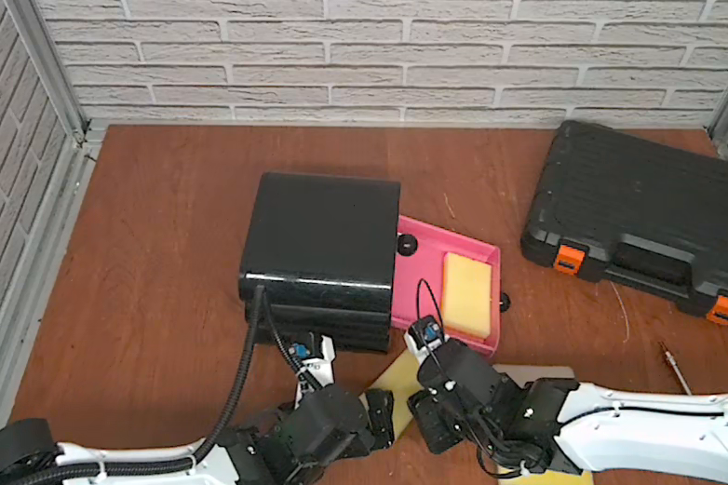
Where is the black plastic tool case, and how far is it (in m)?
(704, 233), 1.000 m
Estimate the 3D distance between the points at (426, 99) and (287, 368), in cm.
63.6
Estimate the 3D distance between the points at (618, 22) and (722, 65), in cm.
22.5
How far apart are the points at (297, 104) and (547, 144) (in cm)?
45.5
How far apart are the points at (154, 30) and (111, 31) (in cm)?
7.1
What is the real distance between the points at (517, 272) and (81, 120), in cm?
82.8
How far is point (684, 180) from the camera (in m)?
1.066
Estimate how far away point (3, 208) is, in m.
1.034
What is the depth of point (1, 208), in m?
1.031
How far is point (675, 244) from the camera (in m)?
0.986
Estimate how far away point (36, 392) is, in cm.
91.9
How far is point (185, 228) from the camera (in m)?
1.098
